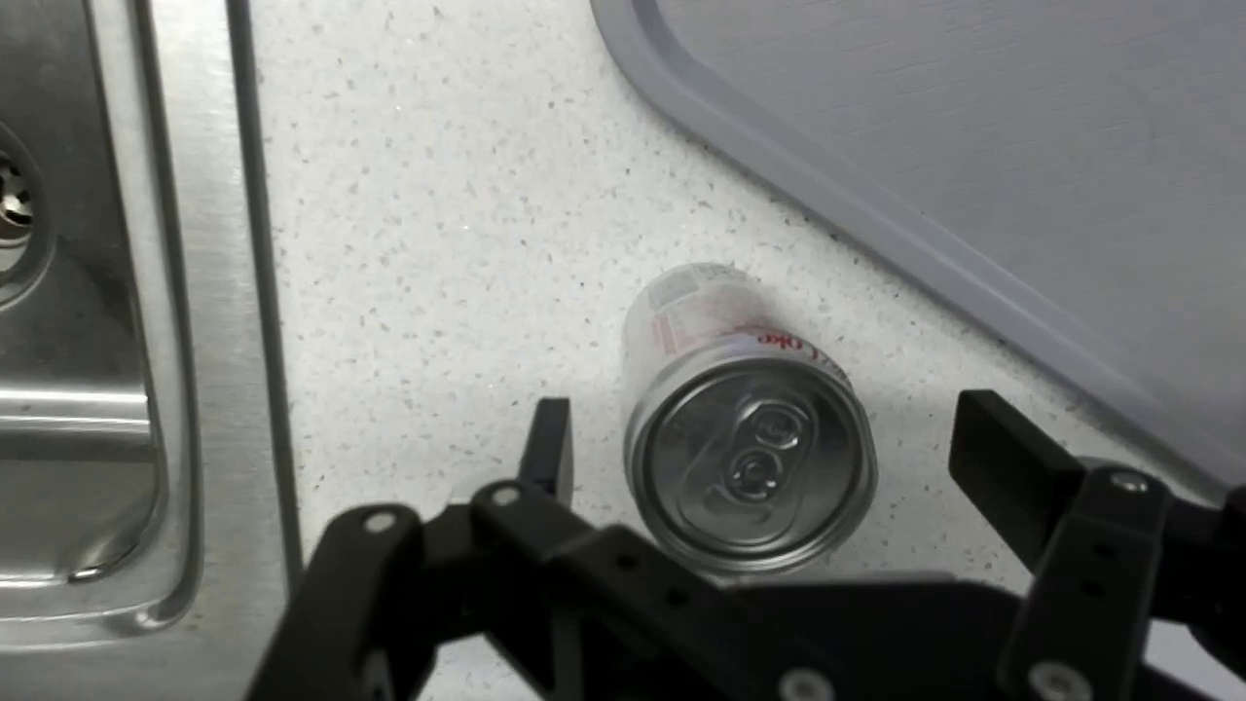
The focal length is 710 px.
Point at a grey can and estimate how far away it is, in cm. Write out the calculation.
Pixel: (746, 434)
Endpoints: (625, 421), (864, 414)
Size in the image = √((864 − 625)² + (421 − 414)²) = 239 px
Actual size ≈ 5.3 cm
Depth = focal length × actual size / size in the image = 710 × 5.3 / 239 = 15.7 cm
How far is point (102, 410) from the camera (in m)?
0.355
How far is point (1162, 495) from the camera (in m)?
0.115
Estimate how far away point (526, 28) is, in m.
0.227
